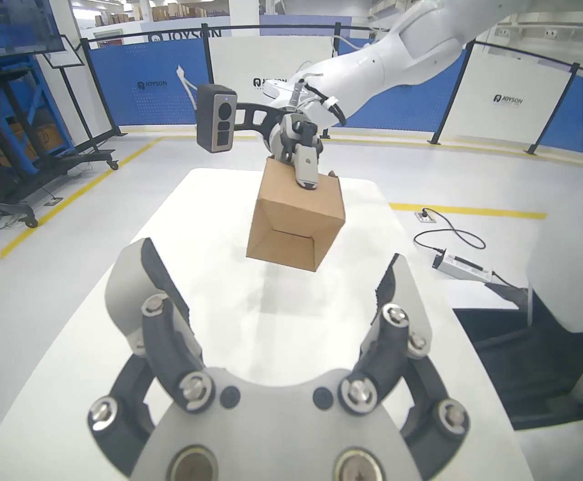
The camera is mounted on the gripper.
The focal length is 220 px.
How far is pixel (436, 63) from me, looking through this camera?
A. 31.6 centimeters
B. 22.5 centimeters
A
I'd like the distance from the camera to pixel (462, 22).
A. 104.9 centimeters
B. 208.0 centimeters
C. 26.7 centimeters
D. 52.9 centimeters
C
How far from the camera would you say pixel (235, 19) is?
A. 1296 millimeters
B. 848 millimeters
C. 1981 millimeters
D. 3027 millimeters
D
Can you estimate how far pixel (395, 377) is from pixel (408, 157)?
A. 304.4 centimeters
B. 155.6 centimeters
A
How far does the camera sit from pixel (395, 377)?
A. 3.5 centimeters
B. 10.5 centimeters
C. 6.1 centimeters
C
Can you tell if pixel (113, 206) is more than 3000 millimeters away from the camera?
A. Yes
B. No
B
